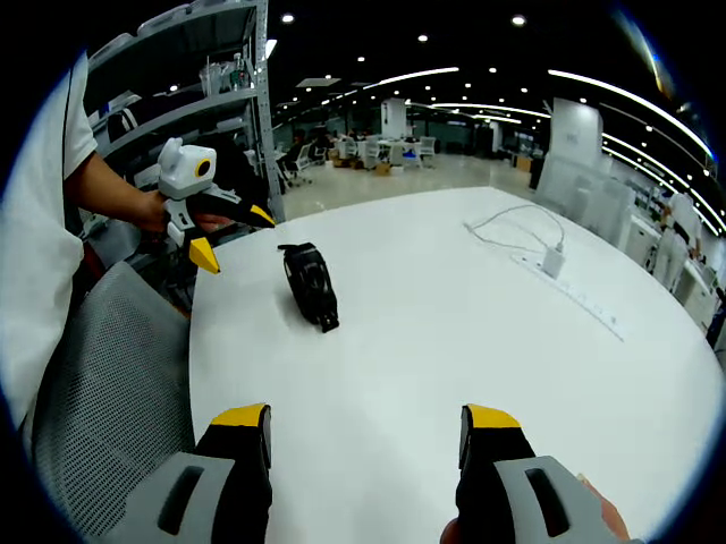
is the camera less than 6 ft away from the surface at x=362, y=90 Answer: nope
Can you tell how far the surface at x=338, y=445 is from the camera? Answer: 0.6 ft
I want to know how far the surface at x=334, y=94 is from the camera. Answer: 13.6 ft
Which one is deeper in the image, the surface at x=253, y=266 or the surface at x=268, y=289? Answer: the surface at x=253, y=266
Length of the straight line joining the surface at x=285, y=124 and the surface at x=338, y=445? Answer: 19.4 ft
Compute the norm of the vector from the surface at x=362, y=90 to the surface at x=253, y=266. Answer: 19.2 ft
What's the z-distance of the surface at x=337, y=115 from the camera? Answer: 14.6 ft
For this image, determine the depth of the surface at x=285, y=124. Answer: 14.1 ft
